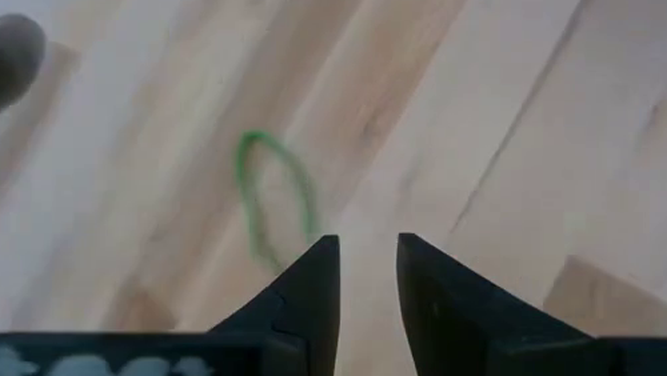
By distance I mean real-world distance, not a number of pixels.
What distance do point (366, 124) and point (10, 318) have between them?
226 millimetres

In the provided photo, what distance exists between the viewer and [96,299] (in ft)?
0.74

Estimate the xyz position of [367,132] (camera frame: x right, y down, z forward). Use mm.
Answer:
(16, -25, 198)

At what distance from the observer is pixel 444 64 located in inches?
7.56

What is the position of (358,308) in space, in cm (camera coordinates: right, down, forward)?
(1.1, 5.3, 19.0)

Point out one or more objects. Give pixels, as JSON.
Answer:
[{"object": "loose green band", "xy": [270, 195]}]

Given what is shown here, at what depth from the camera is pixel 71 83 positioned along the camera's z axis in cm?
25.0

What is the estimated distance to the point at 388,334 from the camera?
18.5cm

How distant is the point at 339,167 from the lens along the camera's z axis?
0.655ft

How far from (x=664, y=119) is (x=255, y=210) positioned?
17.6cm

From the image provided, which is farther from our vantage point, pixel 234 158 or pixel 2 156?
pixel 2 156

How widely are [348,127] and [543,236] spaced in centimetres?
9.5

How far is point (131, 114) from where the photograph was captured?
0.24 m

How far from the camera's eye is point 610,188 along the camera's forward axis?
0.553 ft

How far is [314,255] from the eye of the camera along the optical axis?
91 mm

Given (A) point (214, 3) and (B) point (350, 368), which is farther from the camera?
(A) point (214, 3)

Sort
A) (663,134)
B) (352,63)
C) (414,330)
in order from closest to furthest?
(414,330), (663,134), (352,63)

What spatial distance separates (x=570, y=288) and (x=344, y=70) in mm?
134
